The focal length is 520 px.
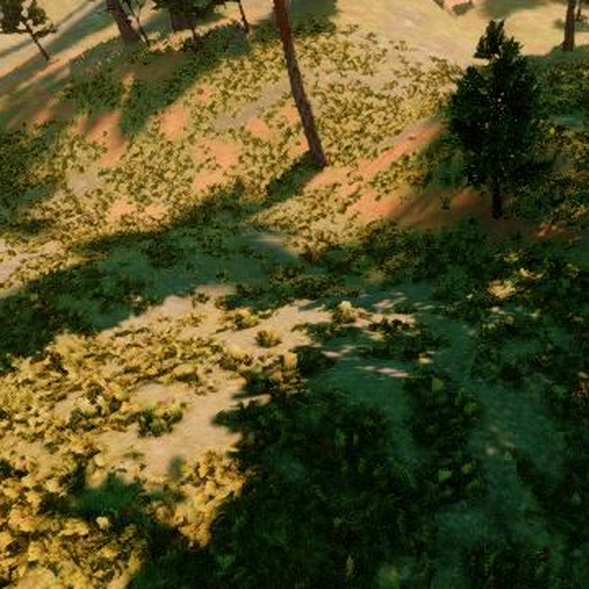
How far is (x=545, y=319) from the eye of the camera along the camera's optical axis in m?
12.2

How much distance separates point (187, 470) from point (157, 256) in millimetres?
13226

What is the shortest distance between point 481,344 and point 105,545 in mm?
7762

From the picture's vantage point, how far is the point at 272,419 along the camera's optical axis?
843 cm

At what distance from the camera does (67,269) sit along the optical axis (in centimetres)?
2000

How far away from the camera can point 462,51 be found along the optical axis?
39085 millimetres

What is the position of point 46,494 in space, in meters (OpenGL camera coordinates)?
(-3.27, -2.72, -7.36)

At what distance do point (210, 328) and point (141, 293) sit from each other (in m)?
2.91

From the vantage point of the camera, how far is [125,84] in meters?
33.6

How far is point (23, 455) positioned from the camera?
823 cm

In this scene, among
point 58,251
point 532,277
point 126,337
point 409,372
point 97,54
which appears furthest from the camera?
point 97,54

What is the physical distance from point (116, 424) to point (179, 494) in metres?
2.13

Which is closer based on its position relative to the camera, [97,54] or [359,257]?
[359,257]

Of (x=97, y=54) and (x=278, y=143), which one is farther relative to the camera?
(x=97, y=54)

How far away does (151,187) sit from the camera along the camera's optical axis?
2870 centimetres

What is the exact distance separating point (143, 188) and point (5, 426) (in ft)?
65.2

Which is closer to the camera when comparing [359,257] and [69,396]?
[69,396]

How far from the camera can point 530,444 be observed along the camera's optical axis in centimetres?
843

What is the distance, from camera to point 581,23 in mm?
45559

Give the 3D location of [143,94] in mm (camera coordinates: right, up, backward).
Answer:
(-8488, 11510, -32686)

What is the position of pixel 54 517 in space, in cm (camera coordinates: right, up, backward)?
(-307, -294, -712)

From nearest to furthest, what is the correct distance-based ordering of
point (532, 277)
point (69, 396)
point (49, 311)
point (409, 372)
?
point (409, 372) → point (69, 396) → point (532, 277) → point (49, 311)

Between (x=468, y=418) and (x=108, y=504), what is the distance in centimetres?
558
